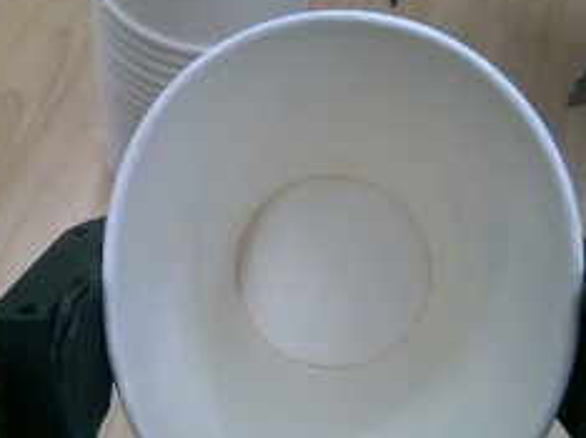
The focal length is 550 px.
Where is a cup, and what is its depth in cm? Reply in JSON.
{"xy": [341, 281], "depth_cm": 11.9}
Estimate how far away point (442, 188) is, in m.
0.099
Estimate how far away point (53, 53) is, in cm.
27.6
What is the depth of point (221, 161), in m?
0.096
